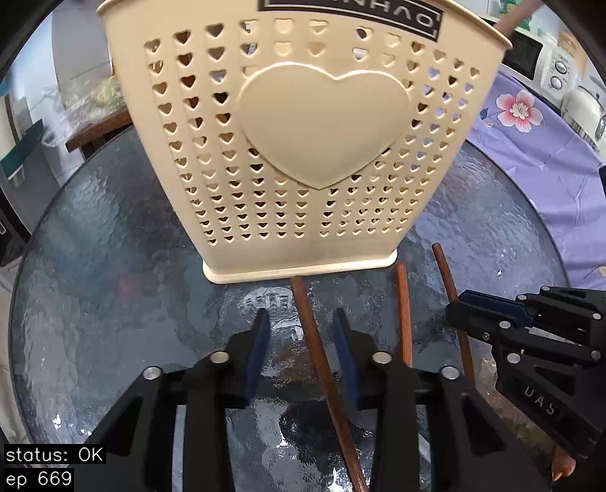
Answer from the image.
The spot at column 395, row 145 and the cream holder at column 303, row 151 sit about 35 millimeters from each other.
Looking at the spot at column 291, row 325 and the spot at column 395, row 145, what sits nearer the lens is the spot at column 395, row 145.
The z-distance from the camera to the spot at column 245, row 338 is 92 millimeters.
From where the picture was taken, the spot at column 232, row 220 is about 100 millimeters away.
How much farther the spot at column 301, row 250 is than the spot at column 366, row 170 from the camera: 42 millimeters.
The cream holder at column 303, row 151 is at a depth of 73 millimeters.
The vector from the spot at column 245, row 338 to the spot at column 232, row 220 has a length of 52 millimeters.
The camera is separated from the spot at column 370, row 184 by 92 millimeters.
